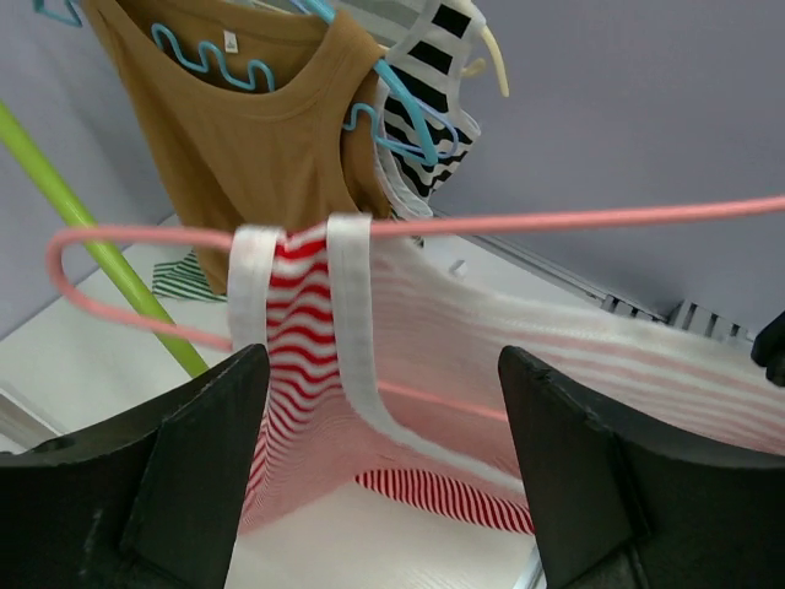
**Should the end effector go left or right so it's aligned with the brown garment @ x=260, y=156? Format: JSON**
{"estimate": "left"}

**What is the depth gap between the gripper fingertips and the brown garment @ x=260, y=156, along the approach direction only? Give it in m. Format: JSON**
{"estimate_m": 0.324}

